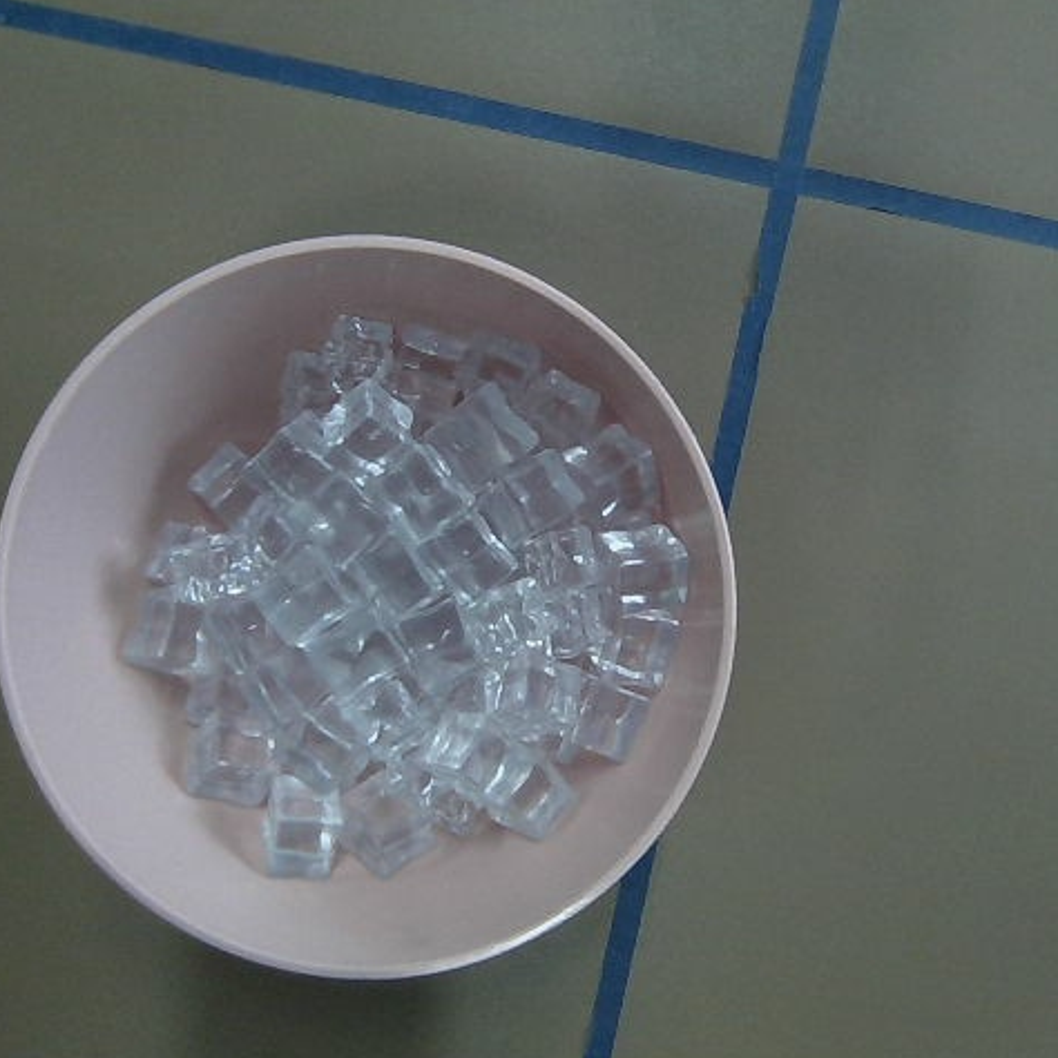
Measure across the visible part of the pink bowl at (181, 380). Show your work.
Physical size ≈ 20.1 cm
Edges: (364, 237), (364, 976)
Size in the image = 976 - 237 = 739 px
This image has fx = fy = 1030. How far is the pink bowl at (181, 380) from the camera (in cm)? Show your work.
Distance from the camera = focal length * physical size / size in the image = 1030 * 20.1 / 739 = 28.0 cm
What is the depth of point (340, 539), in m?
0.319
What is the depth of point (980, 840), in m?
0.377
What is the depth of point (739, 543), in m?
0.375
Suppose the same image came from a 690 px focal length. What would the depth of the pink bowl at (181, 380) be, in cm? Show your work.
Distance from the camera = focal length * physical size / size in the image = 690 * 20.1 / 739 = 18.8 cm
